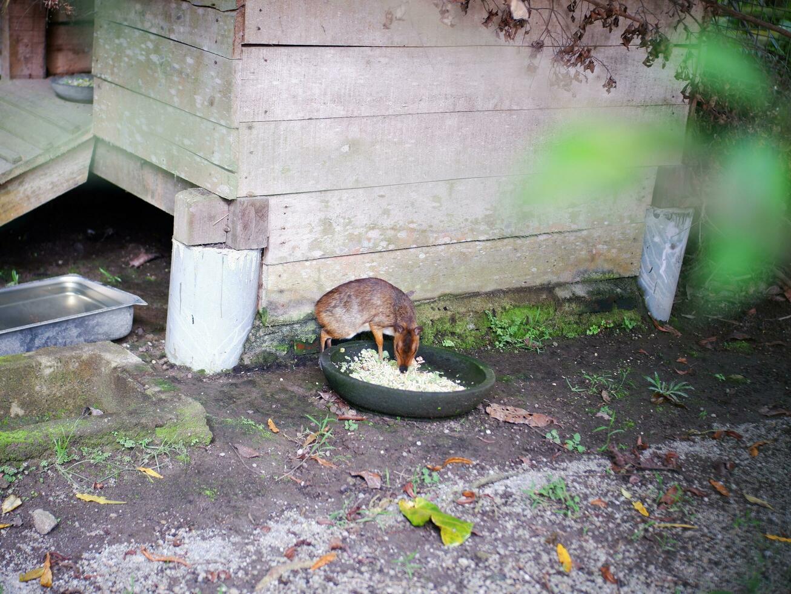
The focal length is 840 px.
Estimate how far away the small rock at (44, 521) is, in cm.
358.4
